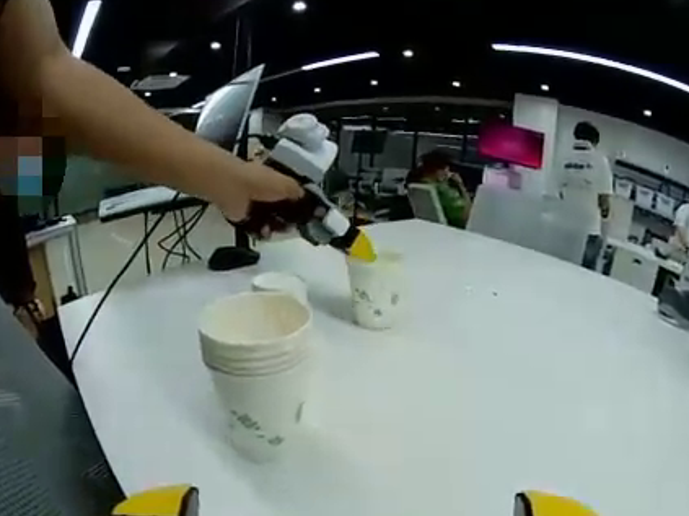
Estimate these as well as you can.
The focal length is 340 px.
Q1. For this image, determine the depth of point (499, 324). A rough figure will do.
A1. about 46 cm

Q2. For this image, determine the depth of point (520, 220). A rough figure will do.
A2. about 109 cm

Q3. For this image, determine the depth of point (377, 467). A rough figure will do.
A3. about 21 cm

Q4. For this image, determine the depth of point (77, 280). A rough figure will do.
A4. about 144 cm

Q5. For this image, determine the depth of point (202, 183). A rough figure will do.
A5. about 33 cm

